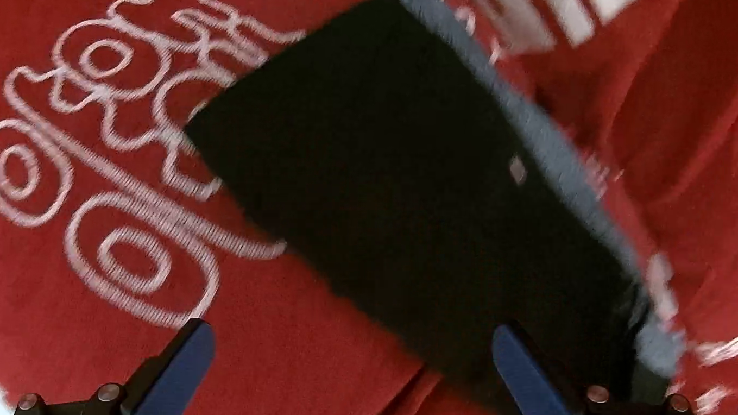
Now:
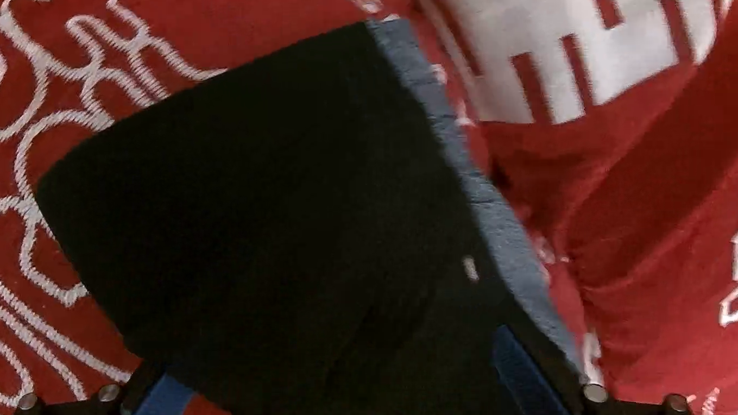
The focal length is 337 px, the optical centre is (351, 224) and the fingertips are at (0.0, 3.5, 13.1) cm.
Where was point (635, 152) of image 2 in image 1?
[652, 62]
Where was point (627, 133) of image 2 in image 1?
[639, 45]
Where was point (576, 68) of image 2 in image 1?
out of view
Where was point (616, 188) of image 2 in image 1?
[643, 99]
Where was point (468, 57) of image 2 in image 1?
[492, 2]
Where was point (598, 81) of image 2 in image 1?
[601, 1]
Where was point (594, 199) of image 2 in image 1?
[627, 112]
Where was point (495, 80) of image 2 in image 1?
[517, 17]
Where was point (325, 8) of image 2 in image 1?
out of view
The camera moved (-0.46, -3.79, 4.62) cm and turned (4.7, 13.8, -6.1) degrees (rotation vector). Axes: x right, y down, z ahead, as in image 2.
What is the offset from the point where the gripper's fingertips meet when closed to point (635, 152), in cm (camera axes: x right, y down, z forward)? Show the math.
Same point in image 1: (652, 62)
Lens distortion: too large to triangulate
Depth ≈ 18.5 cm
Right of the camera ≈ 21.8 cm
Down from the camera ≈ -5.6 cm
From the fingertips = (right, down, depth) - fingertips = (21.8, -5.6, 18.5) - (0.0, 3.5, 13.1) = (21.8, -9.1, 5.4) cm
Would closing now pinch that exact spot? no
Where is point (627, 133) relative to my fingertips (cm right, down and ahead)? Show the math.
Same point in image 1: (639, 45)
Lens distortion: too large to triangulate
Depth ≈ 17.5 cm
Right of the camera ≈ 19.9 cm
Down from the camera ≈ -6.6 cm
From the fingertips = (right, down, depth) - fingertips = (19.9, -6.6, 17.5) - (0.0, 3.5, 13.1) = (19.9, -10.1, 4.4) cm
Would closing now pinch that exact spot? no
